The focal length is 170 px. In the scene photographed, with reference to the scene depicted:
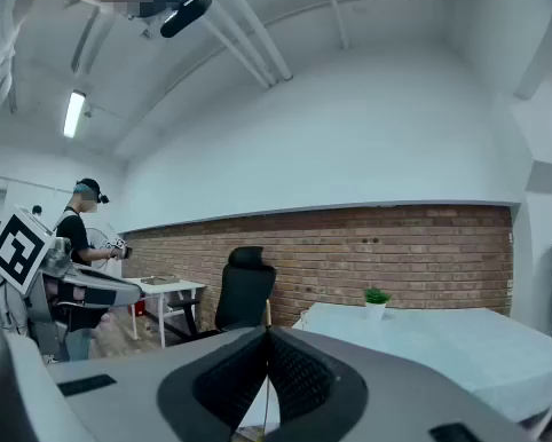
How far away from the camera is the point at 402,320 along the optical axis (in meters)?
0.70

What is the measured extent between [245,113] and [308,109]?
686 mm

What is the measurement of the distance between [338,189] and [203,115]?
2.04m

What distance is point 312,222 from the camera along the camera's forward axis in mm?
1271

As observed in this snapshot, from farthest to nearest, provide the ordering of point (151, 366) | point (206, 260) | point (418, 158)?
point (206, 260) > point (418, 158) > point (151, 366)

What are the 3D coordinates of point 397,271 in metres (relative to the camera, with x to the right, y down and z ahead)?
(0.783, 0.310, 0.945)

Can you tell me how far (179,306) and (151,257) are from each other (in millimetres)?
1708

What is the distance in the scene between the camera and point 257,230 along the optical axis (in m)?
1.47

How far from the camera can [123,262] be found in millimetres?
2800

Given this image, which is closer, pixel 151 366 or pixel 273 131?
pixel 151 366

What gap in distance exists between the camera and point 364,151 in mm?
1063

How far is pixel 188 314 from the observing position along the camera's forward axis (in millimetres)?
1044

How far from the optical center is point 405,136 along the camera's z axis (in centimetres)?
95.4

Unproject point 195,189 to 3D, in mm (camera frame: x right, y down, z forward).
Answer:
(-863, -350, 1762)

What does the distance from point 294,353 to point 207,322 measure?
1.86 metres

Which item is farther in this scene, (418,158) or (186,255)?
(186,255)

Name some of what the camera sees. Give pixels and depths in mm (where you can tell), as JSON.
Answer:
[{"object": "small potted plant", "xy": [376, 299], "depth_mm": 744}, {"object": "spoon", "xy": [265, 417]}, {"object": "brick wall", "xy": [400, 250], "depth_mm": 968}]

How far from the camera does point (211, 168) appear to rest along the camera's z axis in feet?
5.59
